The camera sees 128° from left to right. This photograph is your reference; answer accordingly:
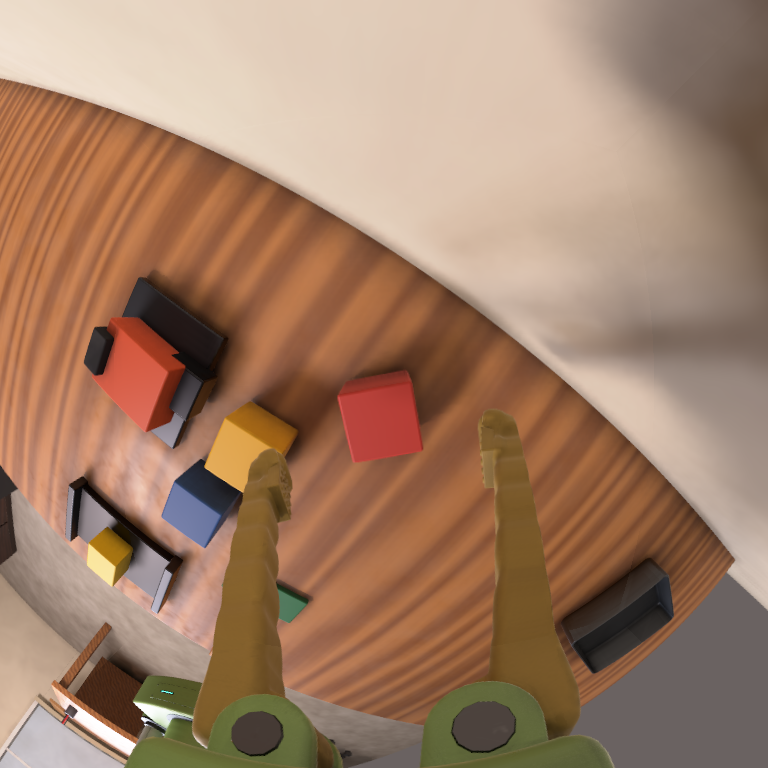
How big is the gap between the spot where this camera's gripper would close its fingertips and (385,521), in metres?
0.157

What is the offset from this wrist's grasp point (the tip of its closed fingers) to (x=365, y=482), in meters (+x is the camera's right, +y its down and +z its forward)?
(-0.015, 0.051, 0.120)

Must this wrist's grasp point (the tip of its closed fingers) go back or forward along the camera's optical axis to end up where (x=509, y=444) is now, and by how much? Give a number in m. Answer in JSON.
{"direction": "back", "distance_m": 0.040}

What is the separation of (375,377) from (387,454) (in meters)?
0.061

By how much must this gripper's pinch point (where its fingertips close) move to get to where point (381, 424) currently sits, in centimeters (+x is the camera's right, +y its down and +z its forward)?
(-0.1, -0.8, 5.7)

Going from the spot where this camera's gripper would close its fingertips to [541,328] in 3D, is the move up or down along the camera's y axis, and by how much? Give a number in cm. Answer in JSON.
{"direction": "up", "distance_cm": 6.6}

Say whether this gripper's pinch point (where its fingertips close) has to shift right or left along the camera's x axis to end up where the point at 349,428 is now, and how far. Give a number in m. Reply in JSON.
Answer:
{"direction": "left", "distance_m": 0.022}

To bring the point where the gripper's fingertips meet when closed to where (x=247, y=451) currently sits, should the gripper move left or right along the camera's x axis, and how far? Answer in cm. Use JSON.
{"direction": "left", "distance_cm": 9.8}

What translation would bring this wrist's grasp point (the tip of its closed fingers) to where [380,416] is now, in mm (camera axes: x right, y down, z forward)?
(-2, -13, 56)

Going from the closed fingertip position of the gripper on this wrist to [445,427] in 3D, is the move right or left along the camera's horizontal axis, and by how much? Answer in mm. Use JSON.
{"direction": "right", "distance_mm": 52}

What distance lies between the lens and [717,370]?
66 millimetres

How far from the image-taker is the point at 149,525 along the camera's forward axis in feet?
1.002

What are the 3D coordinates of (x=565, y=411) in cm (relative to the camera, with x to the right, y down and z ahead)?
(16.2, 2.5, 27.7)

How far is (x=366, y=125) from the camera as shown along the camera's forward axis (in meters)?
0.082

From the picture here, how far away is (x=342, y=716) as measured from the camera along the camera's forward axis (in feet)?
5.399

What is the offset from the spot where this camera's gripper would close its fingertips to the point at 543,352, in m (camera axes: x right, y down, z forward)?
(0.118, -0.058, 0.063)

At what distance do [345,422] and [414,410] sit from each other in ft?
0.152

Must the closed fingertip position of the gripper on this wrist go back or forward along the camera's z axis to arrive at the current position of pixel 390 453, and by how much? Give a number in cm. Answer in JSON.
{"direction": "forward", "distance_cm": 6.1}

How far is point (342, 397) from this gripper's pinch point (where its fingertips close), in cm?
6.5

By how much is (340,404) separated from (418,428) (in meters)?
0.054
